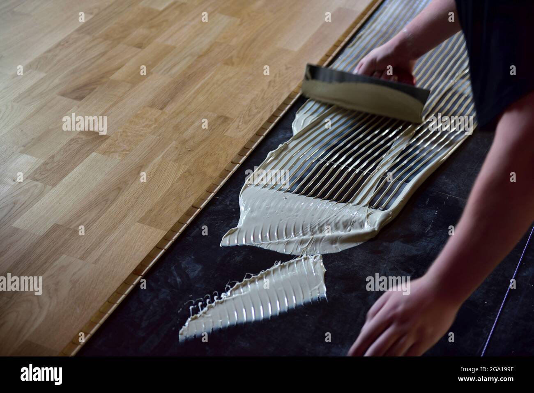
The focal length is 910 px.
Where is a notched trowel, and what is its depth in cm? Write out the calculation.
Location: (365, 93)
Edge pixels: (303, 80), (424, 106)
Size in the image = √((424 − 303)² + (106 − 80)²) = 124 px
True size ≈ 26.0 cm
Distance = focal length × true size / size in the image = 910 × 26.0 / 124 = 190.8 cm
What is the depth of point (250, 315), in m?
1.549
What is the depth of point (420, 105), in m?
1.906
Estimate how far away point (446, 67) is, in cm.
210.3
